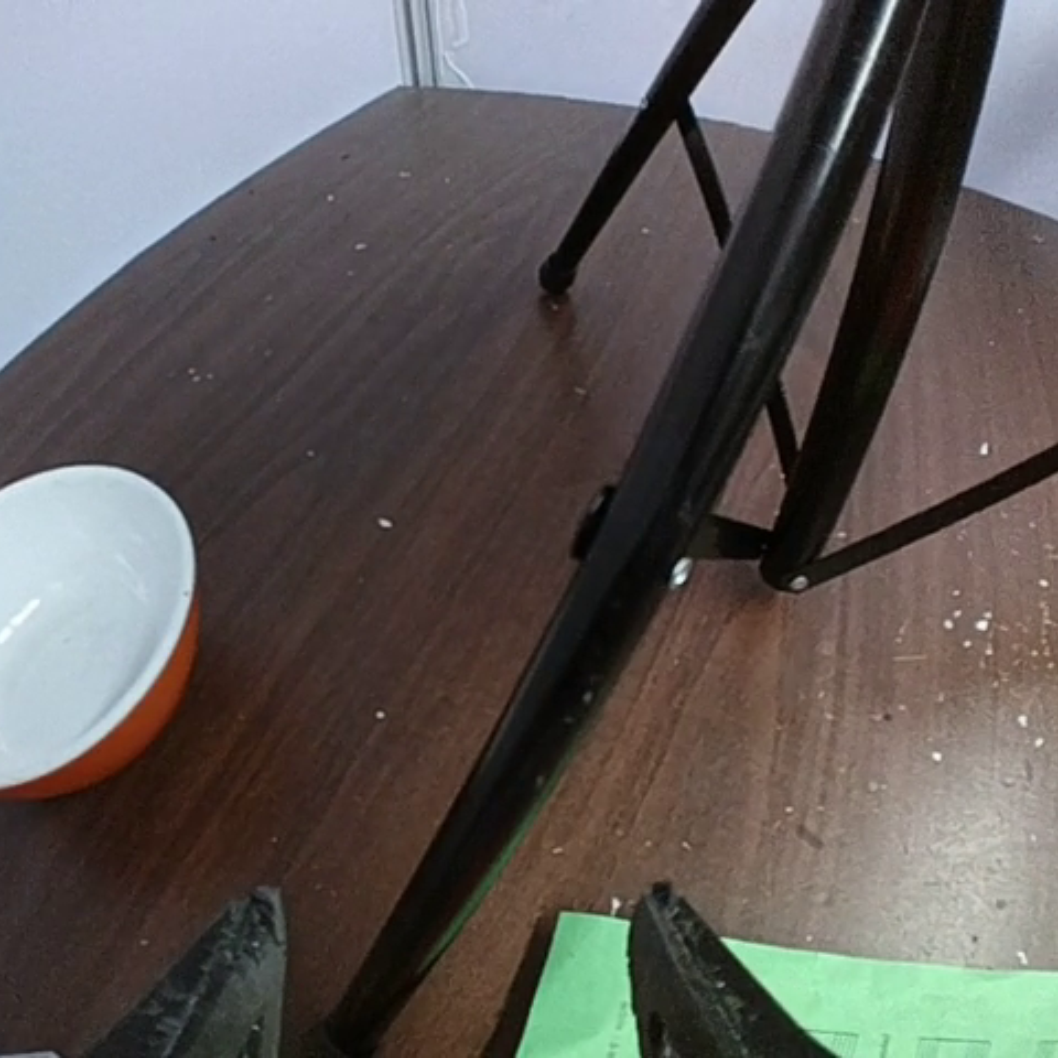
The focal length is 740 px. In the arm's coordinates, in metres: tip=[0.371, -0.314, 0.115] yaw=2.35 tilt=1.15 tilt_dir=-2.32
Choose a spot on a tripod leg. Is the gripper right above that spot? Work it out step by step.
Tripod leg: at (944, 82)
Going straight down, the gripper lands at: (495, 1002)
Gap right in the image ≈ 0.105 m
Gap up in the image ≈ 0.117 m
Image right, in the arm's axes = (cos(yaw), sin(yaw)) = (cos(2.35), sin(2.35)) = (-0.703, 0.711)
Image up, in the arm's axes = (-sin(yaw), cos(yaw)) = (-0.711, -0.703)
Move = gap right × image right + gap up × image up = 0.105 × (-0.703, 0.711) + 0.117 × (-0.711, -0.703) = (-0.157, -0.008) m
Goal = tip + move = (0.371, -0.314) + (-0.157, -0.008) = (0.214, -0.322) m
Distance to move = √((-0.157)² + (-0.008)²) = 0.157 m
Lined up (within 0.02 m)? 0.157 ≥ 0.02, so no
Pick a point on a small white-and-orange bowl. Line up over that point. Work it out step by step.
Small white-and-orange bowl: at (38, 638)
Going straight down, the gripper lands at: (495, 1002)
Gap right in the image ≈ -0.157 m
Gap up in the image ≈ 0.109 m
Image right, in the arm's axes = (cos(yaw), sin(yaw)) = (cos(2.35), sin(2.35)) = (-0.703, 0.711)
Image up, in the arm's axes = (-sin(yaw), cos(yaw)) = (-0.711, -0.703)
Move = gap right × image right + gap up × image up = -0.157 × (-0.703, 0.711) + 0.109 × (-0.711, -0.703) = (0.033, -0.188) m
Goal = tip + move = (0.371, -0.314) + (0.033, -0.188) = (0.404, -0.502) m
Distance to move = √(0.033² + (-0.188)²) = 0.191 m
Already lined up (within 0.02 m)? 0.191 ≥ 0.02, so no
